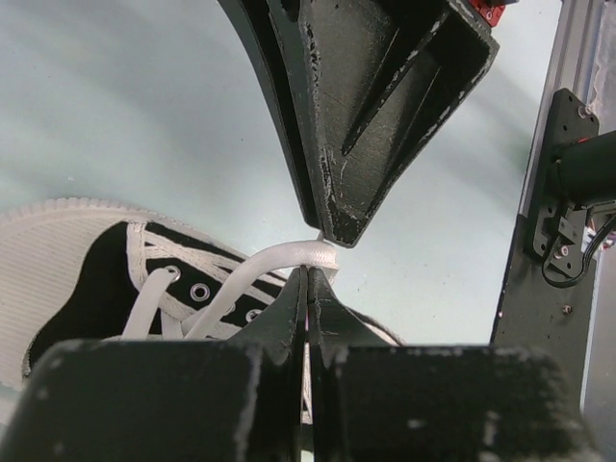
### Does pixel (598, 104) or pixel (38, 252) sit farther from the camera?
Pixel (598, 104).

### What is the depth value of pixel (263, 277) in centimetres?
18.6 centimetres.

### Could you check which is nearer to the camera, pixel (329, 118) or pixel (64, 222)?
Pixel (329, 118).

### How far off is pixel (588, 209) from whoever took this picture in centimetres?
37.5 centimetres.

